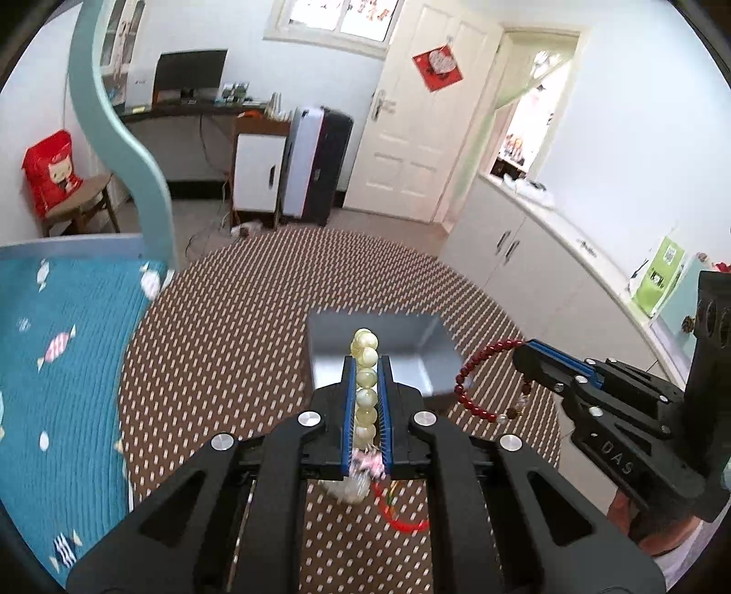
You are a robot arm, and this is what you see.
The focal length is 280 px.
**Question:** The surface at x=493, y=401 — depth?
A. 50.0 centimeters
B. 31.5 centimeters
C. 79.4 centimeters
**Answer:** B

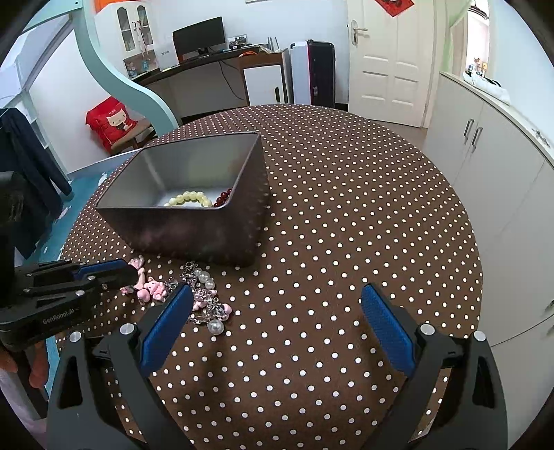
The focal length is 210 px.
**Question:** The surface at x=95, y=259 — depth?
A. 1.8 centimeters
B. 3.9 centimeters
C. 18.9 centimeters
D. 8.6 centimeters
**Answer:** C

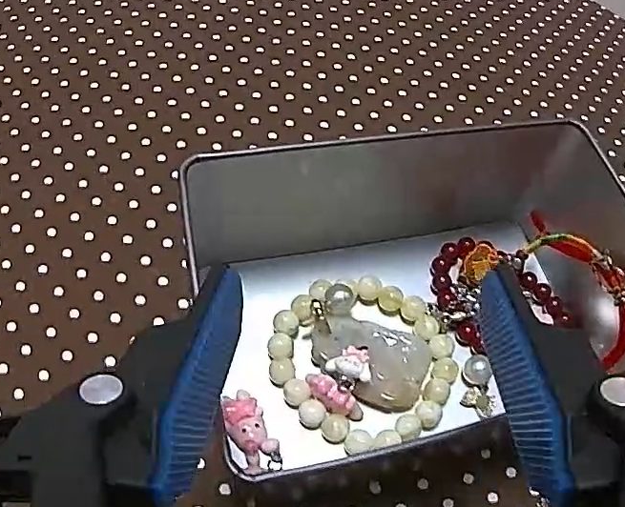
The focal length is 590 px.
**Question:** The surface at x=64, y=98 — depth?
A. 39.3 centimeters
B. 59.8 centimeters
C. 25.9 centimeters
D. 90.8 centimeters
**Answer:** C

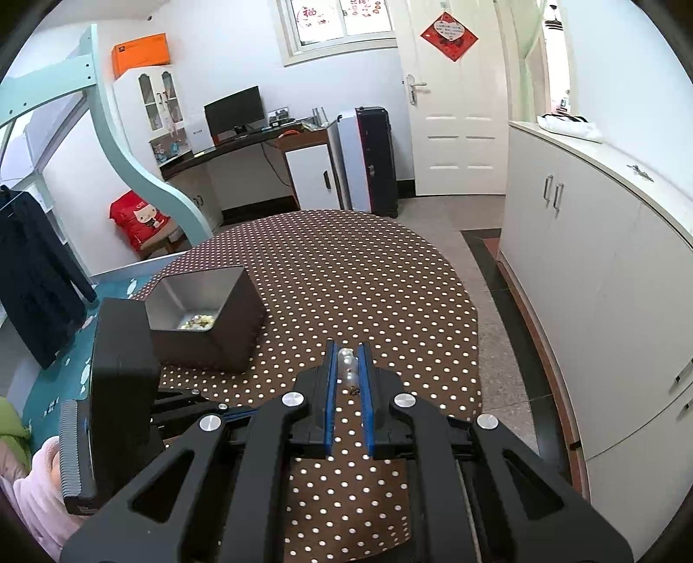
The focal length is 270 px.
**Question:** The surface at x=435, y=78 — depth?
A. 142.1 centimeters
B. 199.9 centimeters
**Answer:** A

